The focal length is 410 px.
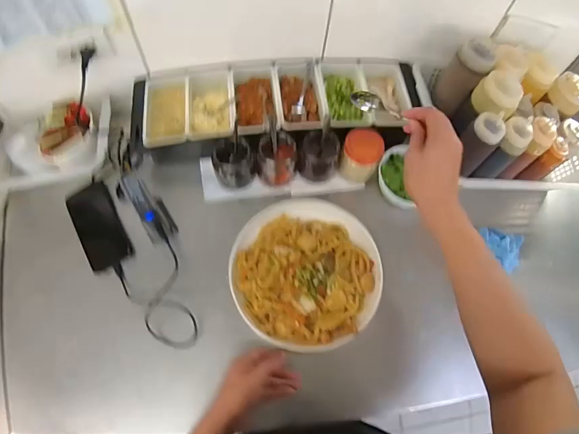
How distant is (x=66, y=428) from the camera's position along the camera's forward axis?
549 millimetres

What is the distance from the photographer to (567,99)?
61.1 cm

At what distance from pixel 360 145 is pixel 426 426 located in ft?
3.88

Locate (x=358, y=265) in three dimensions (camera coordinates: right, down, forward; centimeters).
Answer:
(10.7, 7.3, 63.2)

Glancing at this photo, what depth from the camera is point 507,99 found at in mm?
569

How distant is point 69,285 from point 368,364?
0.58 metres

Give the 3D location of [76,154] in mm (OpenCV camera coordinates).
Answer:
(-356, -120, 630)

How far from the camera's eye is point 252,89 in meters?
0.69

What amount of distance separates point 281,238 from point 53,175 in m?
0.41

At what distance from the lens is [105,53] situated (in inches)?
22.62

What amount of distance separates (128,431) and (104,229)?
0.35m

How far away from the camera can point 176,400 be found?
1.975 feet

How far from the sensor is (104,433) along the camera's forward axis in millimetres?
562

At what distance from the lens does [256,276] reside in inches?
23.71

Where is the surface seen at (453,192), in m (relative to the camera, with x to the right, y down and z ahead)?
(0.186, -0.033, 0.445)

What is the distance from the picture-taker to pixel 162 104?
67.3 centimetres
